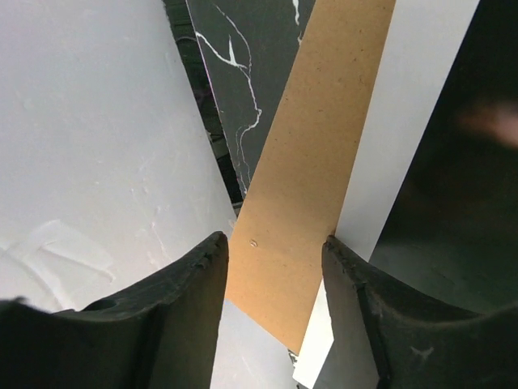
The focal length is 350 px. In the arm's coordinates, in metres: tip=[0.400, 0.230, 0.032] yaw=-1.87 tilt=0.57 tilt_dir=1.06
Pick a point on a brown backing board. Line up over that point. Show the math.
Brown backing board: at (285, 226)
Going straight down, the gripper lands at: (291, 219)
Offset right in the image ≈ -0.003 m
Offset up in the image ≈ -0.007 m
Image right, in the arm's axes = (cos(yaw), sin(yaw)) = (cos(-1.87), sin(-1.87)) = (-0.295, -0.956)
Image up, in the arm's axes = (-sin(yaw), cos(yaw)) = (0.956, -0.295)
Move = offset right · image right + offset up · image up = -0.003 · (-0.295, -0.956) + (-0.007) · (0.956, -0.295) = (-0.006, 0.005) m
Goal = tip + move = (0.400, 0.230) + (-0.006, 0.005) = (0.394, 0.235) m
Distance to move = √((-0.006)² + 0.005²) = 0.008 m
Lined up to begin with (within 0.02 m)? 0.008 < 0.02, so yes
